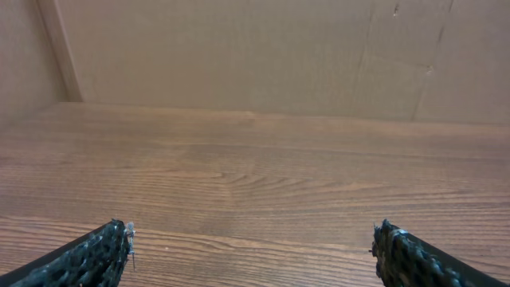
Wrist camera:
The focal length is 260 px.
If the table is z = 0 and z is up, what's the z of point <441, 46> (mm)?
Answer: around 161 millimeters
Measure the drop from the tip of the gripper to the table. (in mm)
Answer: around 169 millimeters
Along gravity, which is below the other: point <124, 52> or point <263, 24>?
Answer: point <124, 52>
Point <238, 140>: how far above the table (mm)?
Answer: around 0 millimeters
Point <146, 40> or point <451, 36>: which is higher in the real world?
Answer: point <451, 36>
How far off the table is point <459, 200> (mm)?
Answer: around 0 millimeters
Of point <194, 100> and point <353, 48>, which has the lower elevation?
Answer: point <194, 100>
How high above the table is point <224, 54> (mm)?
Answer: around 128 millimeters
